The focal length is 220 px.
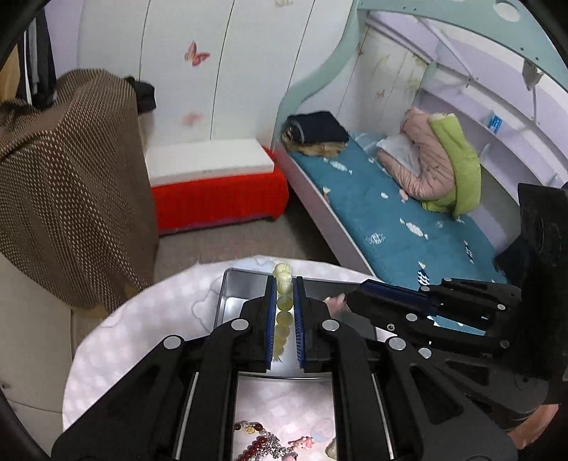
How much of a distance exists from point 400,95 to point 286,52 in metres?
0.99

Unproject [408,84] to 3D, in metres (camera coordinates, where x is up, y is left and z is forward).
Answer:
(1.114, -0.962, 1.215)

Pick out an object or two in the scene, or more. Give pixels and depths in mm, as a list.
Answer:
- teal sheet [387,212]: 920 mm

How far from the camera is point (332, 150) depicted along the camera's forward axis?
3.660 feet

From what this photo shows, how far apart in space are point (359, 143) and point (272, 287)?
58.67 inches

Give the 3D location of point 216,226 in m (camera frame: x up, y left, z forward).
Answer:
(0.010, 0.386, 1.197)

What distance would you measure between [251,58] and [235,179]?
0.64m

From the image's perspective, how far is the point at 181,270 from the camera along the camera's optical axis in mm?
968

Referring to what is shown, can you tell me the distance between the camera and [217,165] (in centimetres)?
94.1

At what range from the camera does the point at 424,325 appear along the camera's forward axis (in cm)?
9.0

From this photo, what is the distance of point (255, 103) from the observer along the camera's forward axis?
1.04 meters

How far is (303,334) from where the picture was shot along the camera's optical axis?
7.6 cm

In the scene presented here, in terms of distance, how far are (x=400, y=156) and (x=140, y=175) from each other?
4.312 ft

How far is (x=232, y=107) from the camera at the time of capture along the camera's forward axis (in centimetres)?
101.1

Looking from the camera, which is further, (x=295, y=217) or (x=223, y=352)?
(x=295, y=217)

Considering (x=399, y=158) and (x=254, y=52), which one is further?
(x=399, y=158)

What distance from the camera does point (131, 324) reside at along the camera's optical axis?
0.598ft

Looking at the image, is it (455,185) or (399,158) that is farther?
(399,158)
